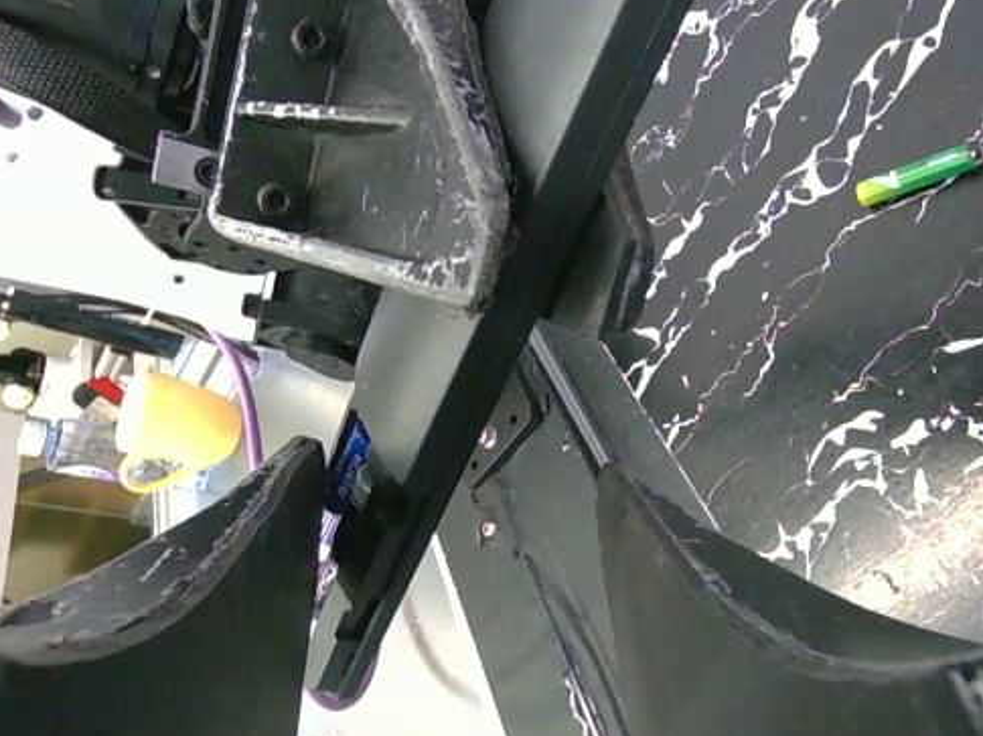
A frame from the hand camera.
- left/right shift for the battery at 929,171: 18 cm to the right
